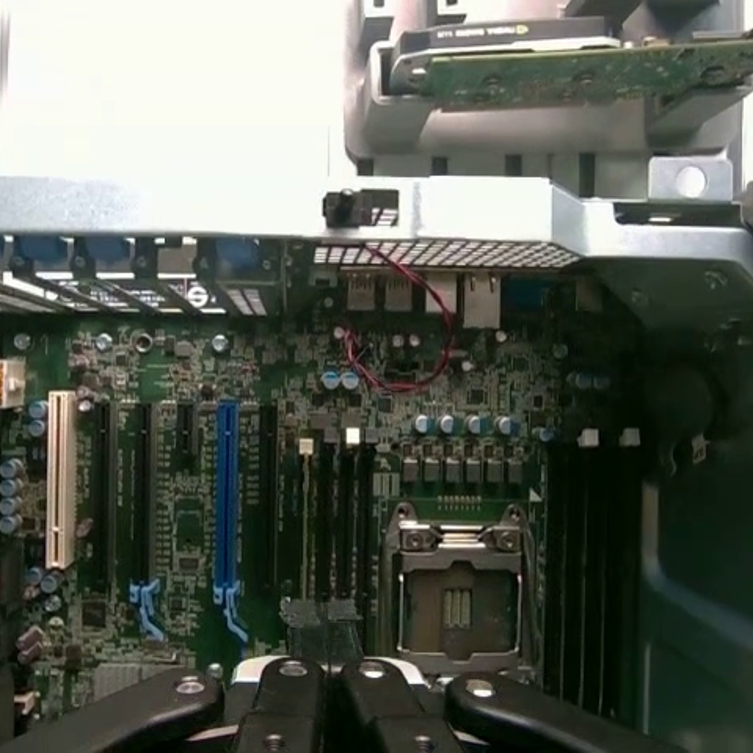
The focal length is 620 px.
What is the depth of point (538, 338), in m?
0.311
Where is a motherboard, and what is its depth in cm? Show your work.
Pixel: (221, 501)
Opposite edges: (1, 520), (544, 479)
Apparent size = √((544 − 1)² + (520 − 479)²) = 545 px
True size ≈ 27.2 cm
Depth = focal length × true size / apparent size = 620 × 27.2 / 545 = 30.9 cm
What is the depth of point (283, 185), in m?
0.161
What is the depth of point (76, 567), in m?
0.312
